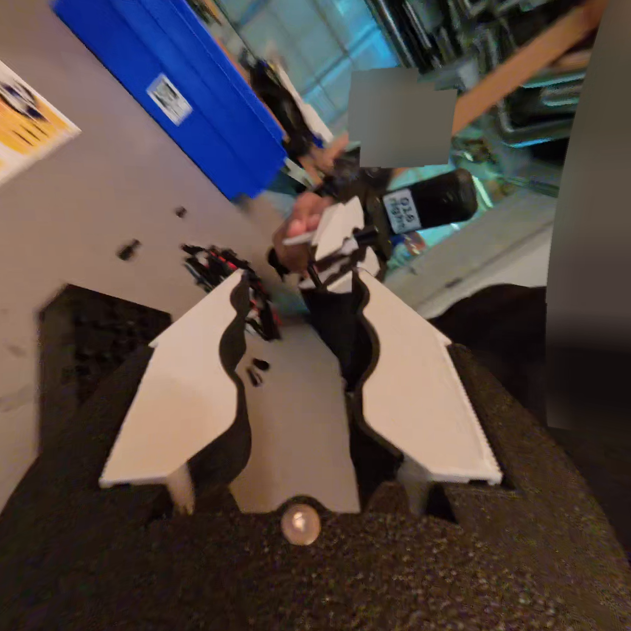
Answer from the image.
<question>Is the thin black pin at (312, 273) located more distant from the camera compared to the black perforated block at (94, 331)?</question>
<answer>yes</answer>
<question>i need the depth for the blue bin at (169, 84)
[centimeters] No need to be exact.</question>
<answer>38</answer>
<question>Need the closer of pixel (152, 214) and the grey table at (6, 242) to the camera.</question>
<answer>grey table at (6, 242)</answer>
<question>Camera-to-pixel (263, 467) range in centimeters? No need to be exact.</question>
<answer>22</answer>
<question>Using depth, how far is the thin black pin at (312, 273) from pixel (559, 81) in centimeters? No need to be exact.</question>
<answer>342</answer>
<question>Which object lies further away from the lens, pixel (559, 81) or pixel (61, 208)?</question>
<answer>pixel (559, 81)</answer>
